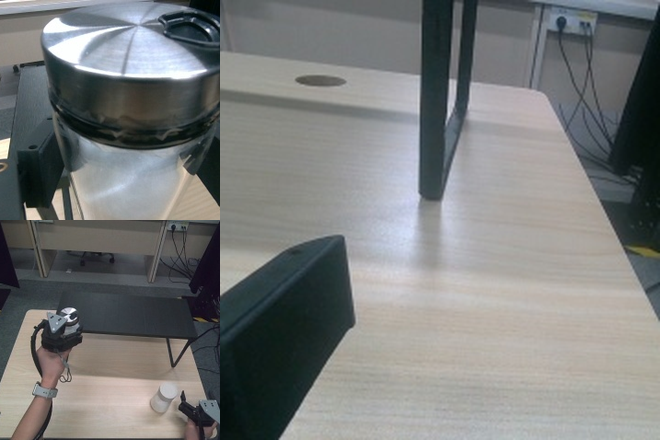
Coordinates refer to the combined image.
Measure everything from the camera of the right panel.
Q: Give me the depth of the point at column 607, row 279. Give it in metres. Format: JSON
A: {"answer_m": 0.162}
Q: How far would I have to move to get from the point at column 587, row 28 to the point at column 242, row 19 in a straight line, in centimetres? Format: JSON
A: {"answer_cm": 120.1}
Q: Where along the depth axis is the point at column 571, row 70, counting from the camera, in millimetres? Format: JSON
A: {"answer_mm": 1378}
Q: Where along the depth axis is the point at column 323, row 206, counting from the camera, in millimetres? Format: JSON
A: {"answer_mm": 206}
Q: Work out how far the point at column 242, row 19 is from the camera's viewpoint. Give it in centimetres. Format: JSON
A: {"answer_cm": 151.8}
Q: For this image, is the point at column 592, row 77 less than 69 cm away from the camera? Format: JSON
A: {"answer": false}
